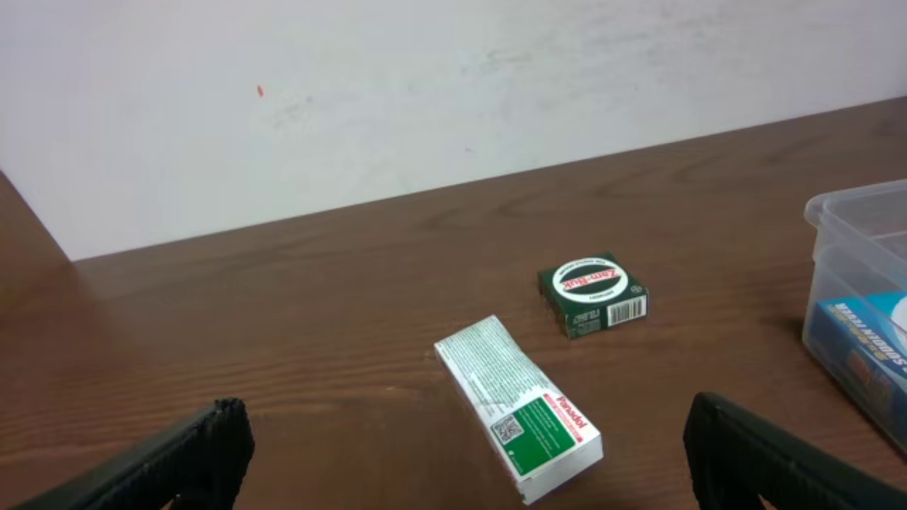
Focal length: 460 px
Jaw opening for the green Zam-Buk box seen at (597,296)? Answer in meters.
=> Around 0.065 meters across.
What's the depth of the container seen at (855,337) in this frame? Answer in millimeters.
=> Roughly 245 millimeters from the viewpoint.
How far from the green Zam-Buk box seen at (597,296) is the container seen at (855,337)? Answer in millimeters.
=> Best guess: 145 millimeters.
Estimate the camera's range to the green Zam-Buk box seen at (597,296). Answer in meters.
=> Looks like 0.335 meters.
